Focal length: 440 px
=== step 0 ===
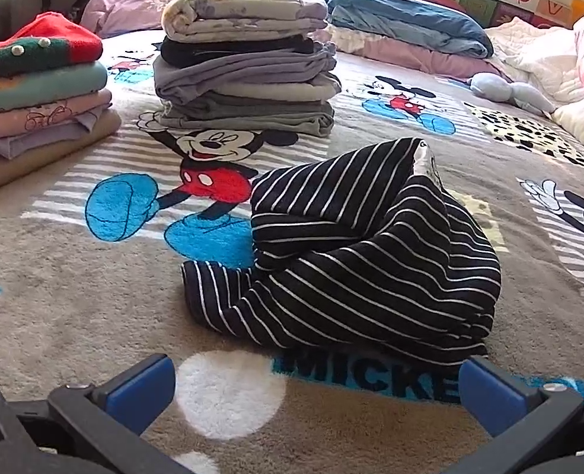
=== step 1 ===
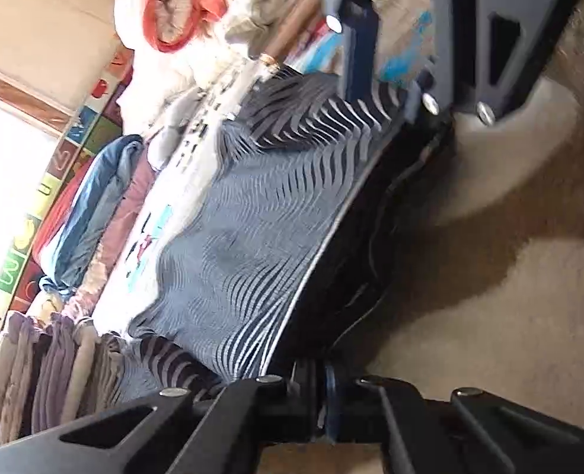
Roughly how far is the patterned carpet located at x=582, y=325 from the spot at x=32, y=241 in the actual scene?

189.2 cm

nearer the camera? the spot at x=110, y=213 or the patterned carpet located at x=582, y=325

the patterned carpet located at x=582, y=325

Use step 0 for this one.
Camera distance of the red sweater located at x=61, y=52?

43.7 cm

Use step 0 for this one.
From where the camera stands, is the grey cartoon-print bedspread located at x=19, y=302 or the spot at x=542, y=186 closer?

the grey cartoon-print bedspread located at x=19, y=302

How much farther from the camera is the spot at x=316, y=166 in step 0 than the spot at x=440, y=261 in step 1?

18.5 cm

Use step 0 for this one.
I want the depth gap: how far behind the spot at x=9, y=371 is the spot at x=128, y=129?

34.1 cm

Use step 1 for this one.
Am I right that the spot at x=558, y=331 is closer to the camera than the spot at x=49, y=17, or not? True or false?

true

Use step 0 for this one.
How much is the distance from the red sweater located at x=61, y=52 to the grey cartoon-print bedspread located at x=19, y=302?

30.7 cm

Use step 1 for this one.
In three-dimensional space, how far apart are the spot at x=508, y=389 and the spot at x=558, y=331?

2.3 cm

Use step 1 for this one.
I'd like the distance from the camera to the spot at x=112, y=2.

179.3 cm

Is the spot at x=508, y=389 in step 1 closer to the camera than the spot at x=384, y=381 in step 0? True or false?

true

